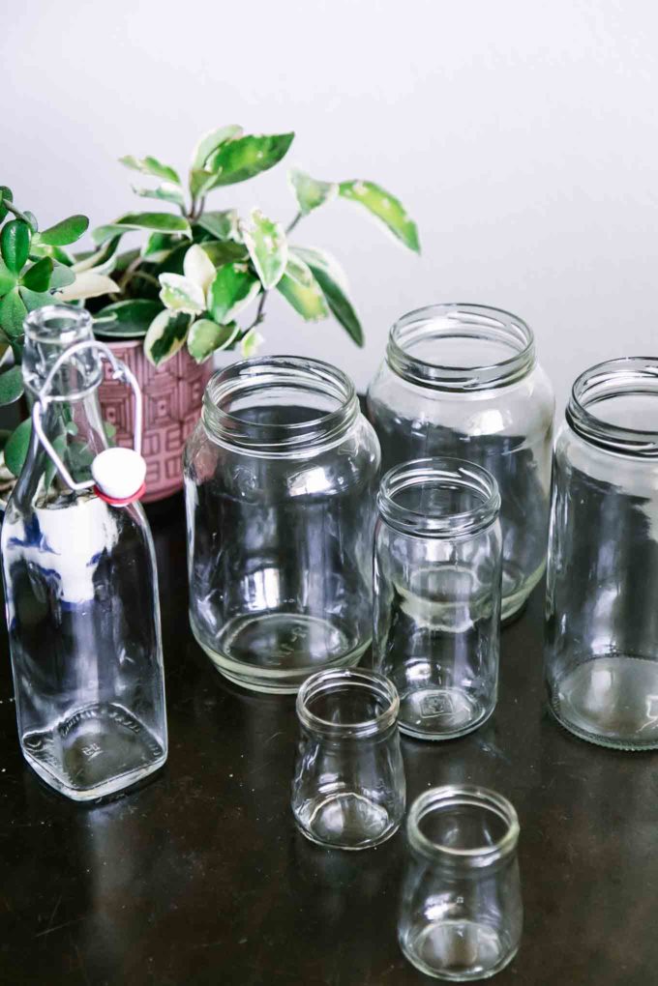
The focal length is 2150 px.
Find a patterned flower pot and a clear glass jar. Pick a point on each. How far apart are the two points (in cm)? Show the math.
Patterned flower pot: at (159, 410), depth: about 117.0 cm
Clear glass jar: at (283, 522), depth: about 108.9 cm
Gap across the image: about 9.1 cm
Depth gap = 117.0 - 108.9 = 8.1 cm
Straight-line distance = sqrt(gap across the image^2 + depth gap^2) = sqrt(9.1^2 + 8.1^2) = 12.2 cm
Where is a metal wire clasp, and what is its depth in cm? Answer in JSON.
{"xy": [49, 398], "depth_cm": 91.2}
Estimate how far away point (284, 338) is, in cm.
139.8
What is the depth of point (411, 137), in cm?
129.4
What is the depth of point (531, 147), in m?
1.280
